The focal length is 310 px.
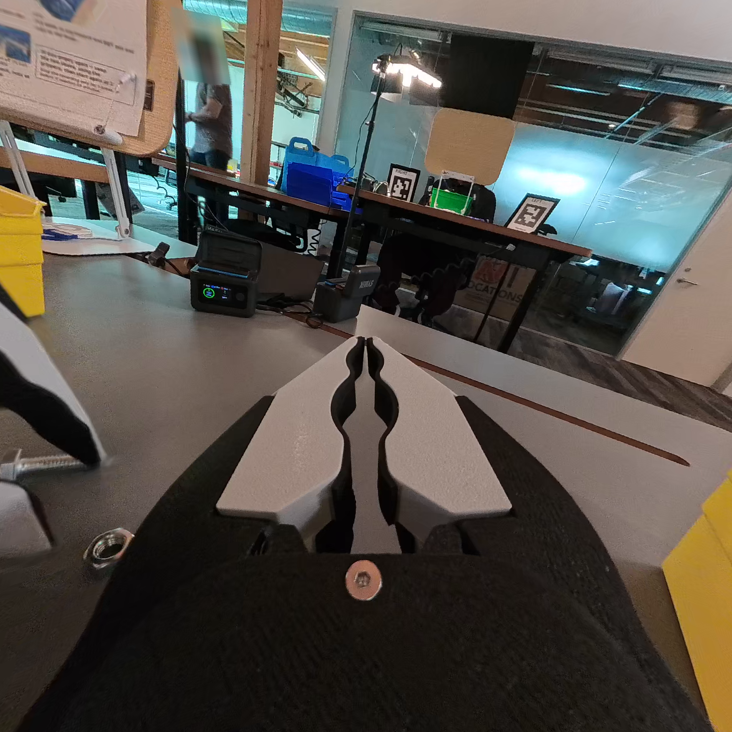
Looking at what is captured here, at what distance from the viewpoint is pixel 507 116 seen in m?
1.226

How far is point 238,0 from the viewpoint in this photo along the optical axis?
11.196ft

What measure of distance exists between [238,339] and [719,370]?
15.267 feet

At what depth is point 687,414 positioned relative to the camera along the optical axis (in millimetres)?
2383

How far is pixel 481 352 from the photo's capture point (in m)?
0.506

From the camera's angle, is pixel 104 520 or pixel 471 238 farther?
pixel 471 238

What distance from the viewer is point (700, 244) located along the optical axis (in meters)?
2.820

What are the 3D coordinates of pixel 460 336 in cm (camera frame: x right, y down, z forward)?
(85.4, -26.9, 278.6)

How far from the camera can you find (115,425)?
206 mm

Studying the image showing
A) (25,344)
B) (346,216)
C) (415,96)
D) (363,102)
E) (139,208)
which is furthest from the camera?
(363,102)

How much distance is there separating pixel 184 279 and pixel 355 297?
267 millimetres

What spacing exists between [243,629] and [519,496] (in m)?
0.057

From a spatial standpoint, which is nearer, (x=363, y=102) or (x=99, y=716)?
(x=99, y=716)

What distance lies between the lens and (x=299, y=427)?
8.5 centimetres

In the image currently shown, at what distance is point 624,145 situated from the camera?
9.085 feet

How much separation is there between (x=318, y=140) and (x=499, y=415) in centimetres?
414.0

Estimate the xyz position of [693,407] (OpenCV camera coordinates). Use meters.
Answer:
(2.714, 0.341, 2.556)

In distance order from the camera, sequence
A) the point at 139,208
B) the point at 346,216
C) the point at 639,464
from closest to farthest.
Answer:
the point at 639,464 < the point at 346,216 < the point at 139,208

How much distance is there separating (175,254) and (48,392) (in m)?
0.558

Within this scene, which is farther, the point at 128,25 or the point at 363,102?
the point at 363,102

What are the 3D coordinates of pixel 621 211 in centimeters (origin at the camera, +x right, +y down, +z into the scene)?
(243.5, -147.5, 294.5)

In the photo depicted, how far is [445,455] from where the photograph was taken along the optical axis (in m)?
0.077

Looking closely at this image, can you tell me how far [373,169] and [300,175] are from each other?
2.159 meters
